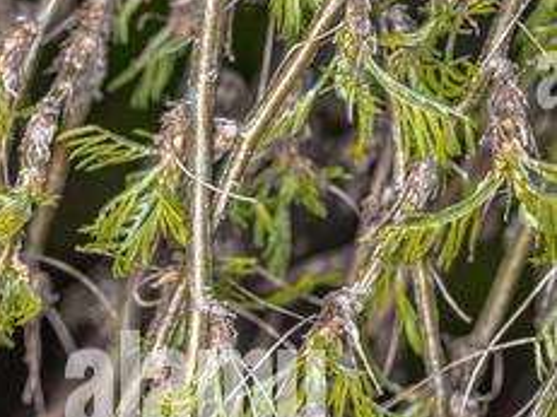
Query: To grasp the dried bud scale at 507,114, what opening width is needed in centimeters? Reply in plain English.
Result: Measured across, the dried bud scale at 507,114 comes to 0.5cm.
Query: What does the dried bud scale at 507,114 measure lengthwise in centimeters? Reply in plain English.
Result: The true length of the dried bud scale at 507,114, not its pixel size, is 1.3cm.
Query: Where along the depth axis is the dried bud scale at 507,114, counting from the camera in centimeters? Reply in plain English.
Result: In camera coordinates, the dried bud scale at 507,114 has a depth of 28.5cm.
